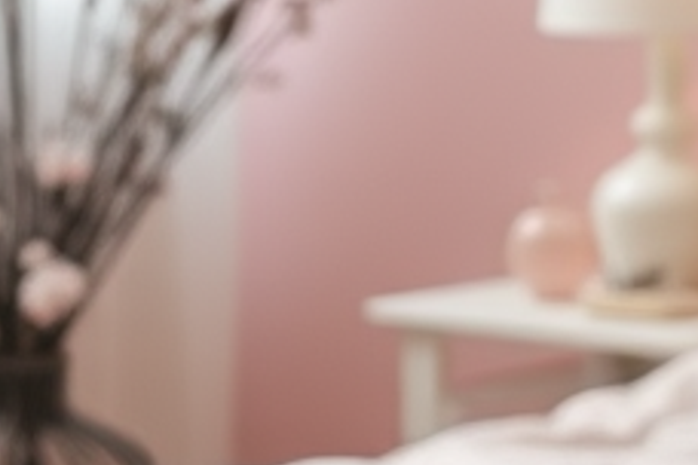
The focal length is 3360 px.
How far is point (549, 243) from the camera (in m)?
3.92
